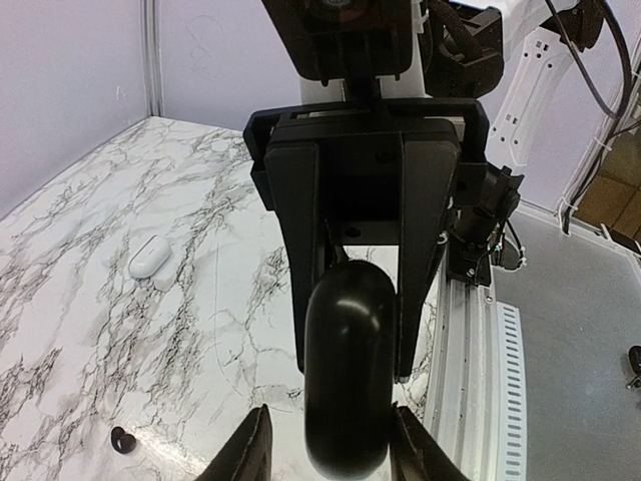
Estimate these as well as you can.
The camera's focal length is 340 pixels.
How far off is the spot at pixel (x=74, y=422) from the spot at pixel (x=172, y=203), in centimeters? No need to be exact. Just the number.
34
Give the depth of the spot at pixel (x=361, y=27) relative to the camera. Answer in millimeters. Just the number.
76
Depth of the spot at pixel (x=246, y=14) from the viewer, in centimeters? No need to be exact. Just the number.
57
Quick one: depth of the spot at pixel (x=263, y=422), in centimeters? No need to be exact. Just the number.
9
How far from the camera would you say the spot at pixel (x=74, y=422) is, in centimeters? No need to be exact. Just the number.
23
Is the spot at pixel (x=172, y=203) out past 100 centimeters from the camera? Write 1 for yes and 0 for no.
0
